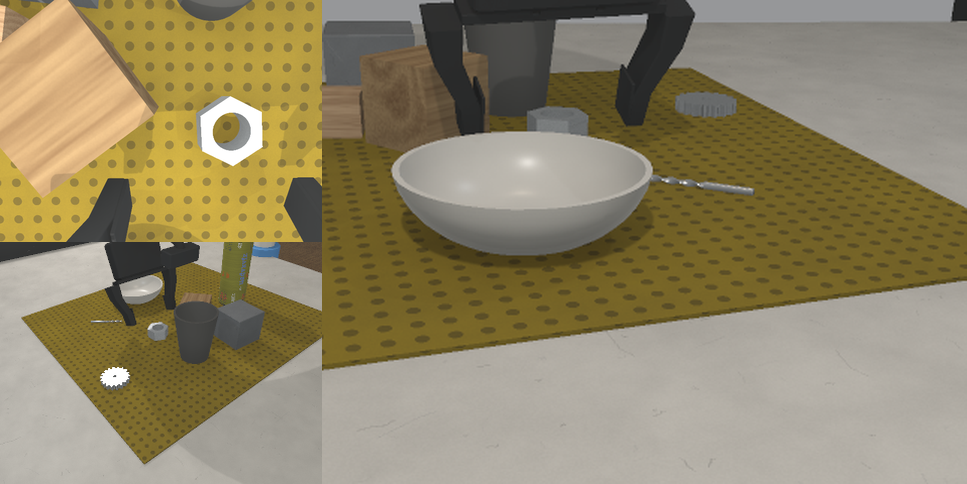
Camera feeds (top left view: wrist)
Question: Depth of the nut from the viewer? A rough figure will do.
Answer: 5 inches

Question: is the nut on the gripper's right side
(Y/N)
Answer: Y

Question: I'm the arm. In my wrist camera, how far is the nut above or below where I'm pointing? A rough figure will do.
Answer: Up: 1 inch

